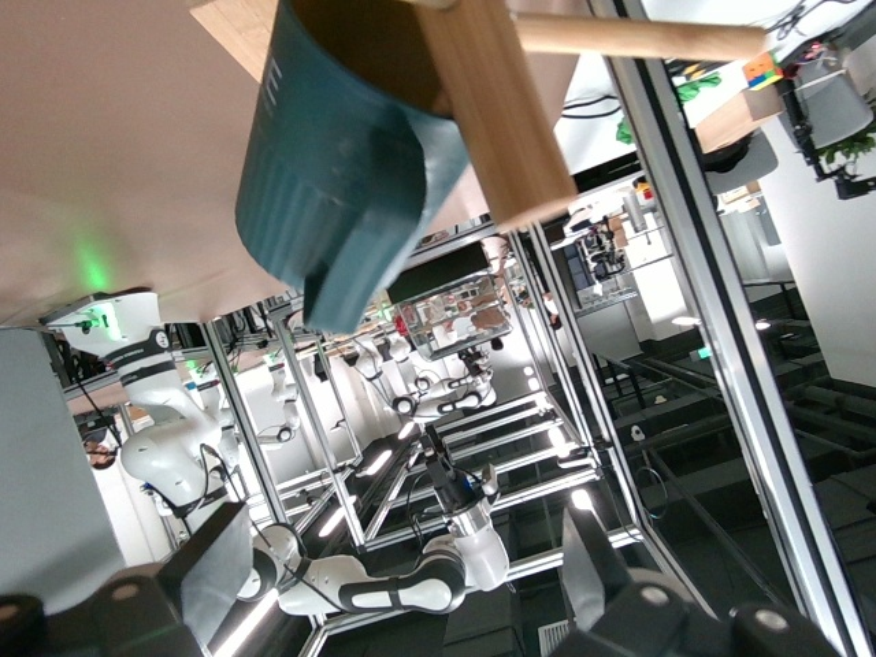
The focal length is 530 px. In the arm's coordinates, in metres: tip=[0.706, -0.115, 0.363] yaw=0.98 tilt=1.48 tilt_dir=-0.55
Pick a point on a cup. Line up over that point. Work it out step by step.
Cup: at (342, 164)
Going straight down, the gripper lands at: (273, 189)
Gap right in the image ≈ 0.023 m
Gap up in the image ≈ 0.012 m
Image right, in the arm's axes = (cos(yaw), sin(yaw)) = (cos(0.98), sin(0.98)) = (0.557, 0.830)
Image up, in the arm's axes = (-sin(yaw), cos(yaw)) = (-0.830, 0.557)
Move = gap right × image right + gap up × image up = 0.023 × (0.557, 0.830) + 0.012 × (-0.830, 0.557) = (0.003, 0.026) m
New position = tip + move = (0.706, -0.115) + (0.003, 0.026) = (0.709, -0.089) m
Distance to move = √(0.003² + 0.026²) = 0.026 m
Lined up to begin with (within 0.02 m)? 0.026 ≥ 0.02, so no
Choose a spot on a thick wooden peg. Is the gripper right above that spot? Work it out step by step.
Thick wooden peg: at (494, 117)
Going straight down, the gripper lands at: (273, 189)
Gap right in the image ≈ 0.066 m
Gap up in the image ≈ 0.029 m
Image right, in the arm's axes = (cos(yaw), sin(yaw)) = (cos(0.98), sin(0.98)) = (0.557, 0.830)
Image up, in the arm's axes = (-sin(yaw), cos(yaw)) = (-0.830, 0.557)
Move = gap right × image right + gap up × image up = 0.066 × (0.557, 0.830) + 0.029 × (-0.830, 0.557) = (0.013, 0.071) m
New position = tip + move = (0.706, -0.115) + (0.013, 0.071) = (0.719, -0.044) m
Distance to move = √(0.013² + 0.071²) = 0.072 m
Lined up (within 0.02 m)? 0.072 ≥ 0.02, so no
